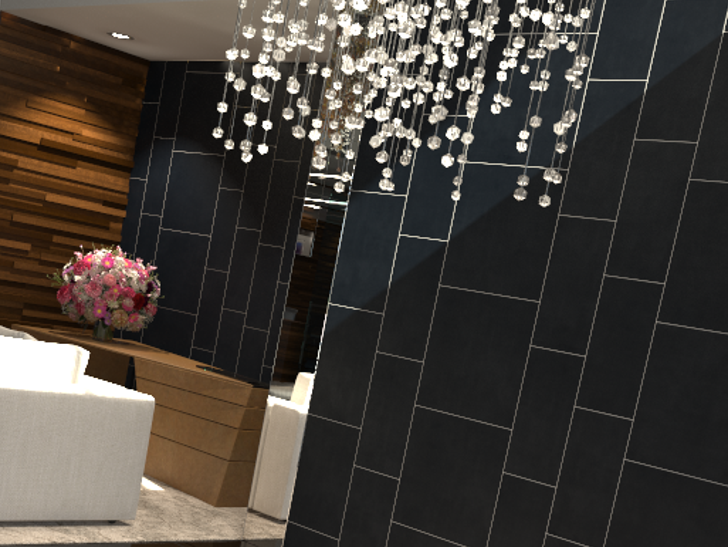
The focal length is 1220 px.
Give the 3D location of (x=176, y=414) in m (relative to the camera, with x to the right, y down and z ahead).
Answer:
(-1.16, 0.86, 7.48)

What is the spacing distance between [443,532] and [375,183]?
1713 mm

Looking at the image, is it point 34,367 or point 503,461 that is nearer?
point 503,461

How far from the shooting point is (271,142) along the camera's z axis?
847 cm

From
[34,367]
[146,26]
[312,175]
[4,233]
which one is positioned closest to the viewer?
[34,367]

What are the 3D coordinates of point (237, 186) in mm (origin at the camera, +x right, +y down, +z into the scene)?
(-878, -583, 8639)

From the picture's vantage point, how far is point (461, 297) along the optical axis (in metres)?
5.61

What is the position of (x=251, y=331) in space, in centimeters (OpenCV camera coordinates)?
(-76, 40, 835)

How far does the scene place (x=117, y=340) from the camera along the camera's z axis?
8.82 metres

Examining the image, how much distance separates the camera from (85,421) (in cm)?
579

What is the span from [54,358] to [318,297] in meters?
1.34

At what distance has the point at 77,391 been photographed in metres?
5.76

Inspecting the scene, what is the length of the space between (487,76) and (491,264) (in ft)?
2.77

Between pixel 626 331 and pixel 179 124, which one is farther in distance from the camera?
pixel 179 124

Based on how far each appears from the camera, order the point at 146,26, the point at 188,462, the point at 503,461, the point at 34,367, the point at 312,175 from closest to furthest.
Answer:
the point at 503,461, the point at 34,367, the point at 312,175, the point at 188,462, the point at 146,26

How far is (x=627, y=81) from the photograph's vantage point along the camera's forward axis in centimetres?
523

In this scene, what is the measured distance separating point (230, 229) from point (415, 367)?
3208 millimetres

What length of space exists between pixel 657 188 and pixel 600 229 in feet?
0.92

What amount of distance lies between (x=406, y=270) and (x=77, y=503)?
1.94 metres

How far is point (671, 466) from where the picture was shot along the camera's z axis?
15.8 ft

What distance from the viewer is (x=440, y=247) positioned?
5735mm

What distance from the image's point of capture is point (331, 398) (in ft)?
19.8

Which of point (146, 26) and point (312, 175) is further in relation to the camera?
point (146, 26)
